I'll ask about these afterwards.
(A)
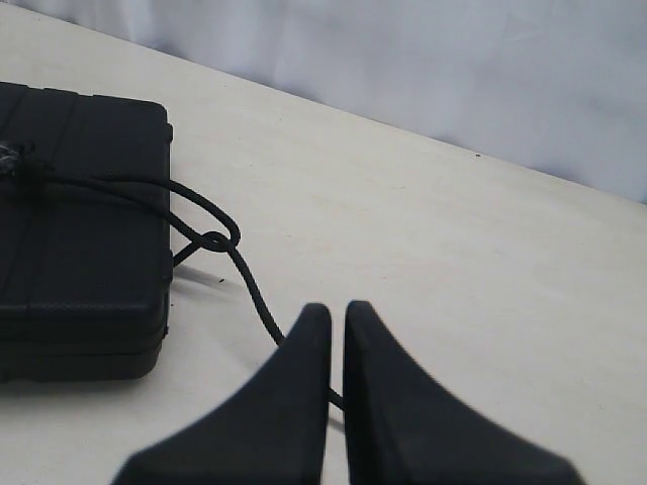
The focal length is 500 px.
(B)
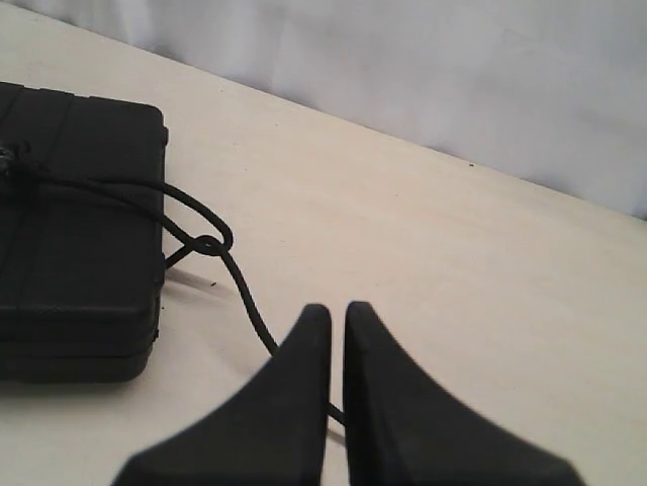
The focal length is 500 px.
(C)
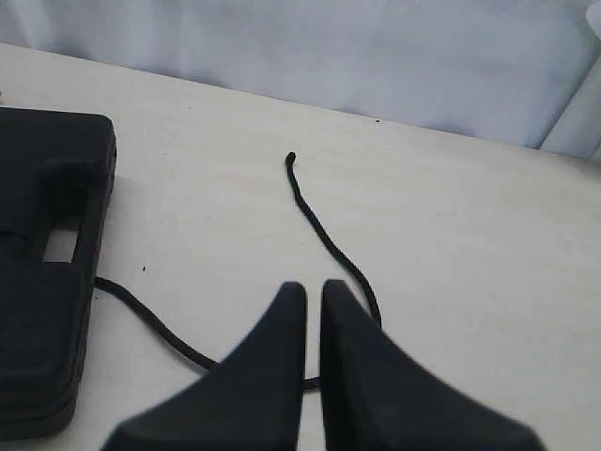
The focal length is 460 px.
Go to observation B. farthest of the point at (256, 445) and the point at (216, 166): the point at (216, 166)
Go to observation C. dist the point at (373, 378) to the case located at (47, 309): 22.7 centimeters
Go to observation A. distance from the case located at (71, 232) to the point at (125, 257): 3.5 centimeters
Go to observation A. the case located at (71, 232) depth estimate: 28.3 centimeters
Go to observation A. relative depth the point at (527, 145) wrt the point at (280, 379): 61.8 centimeters
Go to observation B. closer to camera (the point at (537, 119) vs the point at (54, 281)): the point at (54, 281)
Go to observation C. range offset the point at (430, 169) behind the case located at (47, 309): 36.7 centimeters
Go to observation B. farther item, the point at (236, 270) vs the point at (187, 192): the point at (187, 192)
